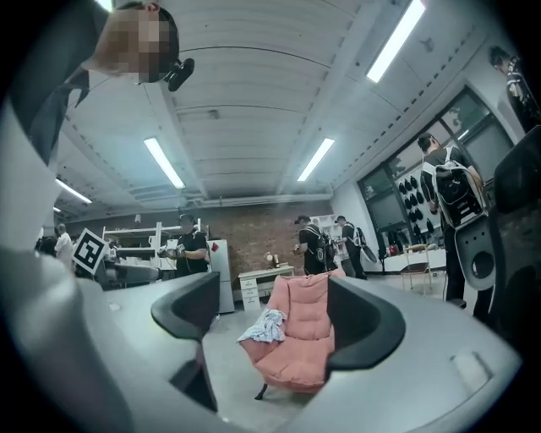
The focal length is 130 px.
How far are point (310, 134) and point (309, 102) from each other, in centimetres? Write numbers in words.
forty-nine centimetres
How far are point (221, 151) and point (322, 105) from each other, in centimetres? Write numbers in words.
one hundred seventy-eight centimetres
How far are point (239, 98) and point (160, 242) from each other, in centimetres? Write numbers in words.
three hundred nine centimetres
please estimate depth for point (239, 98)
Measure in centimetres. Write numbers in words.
one hundred twenty-six centimetres
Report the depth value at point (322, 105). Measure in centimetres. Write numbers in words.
one hundred thirty centimetres
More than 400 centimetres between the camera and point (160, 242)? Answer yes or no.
no
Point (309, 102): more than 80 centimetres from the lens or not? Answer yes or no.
yes
